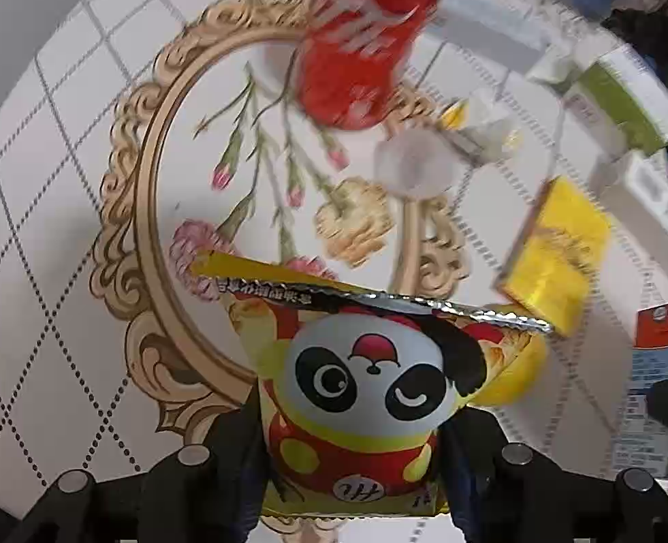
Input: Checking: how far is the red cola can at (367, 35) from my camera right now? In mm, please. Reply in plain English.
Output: Maybe 176mm.
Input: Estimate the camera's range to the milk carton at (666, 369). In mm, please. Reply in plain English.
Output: Maybe 160mm.
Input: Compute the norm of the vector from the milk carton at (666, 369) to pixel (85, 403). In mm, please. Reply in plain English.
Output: Somewhere around 307mm.
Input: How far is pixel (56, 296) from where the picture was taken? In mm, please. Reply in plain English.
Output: Its depth is about 202mm.
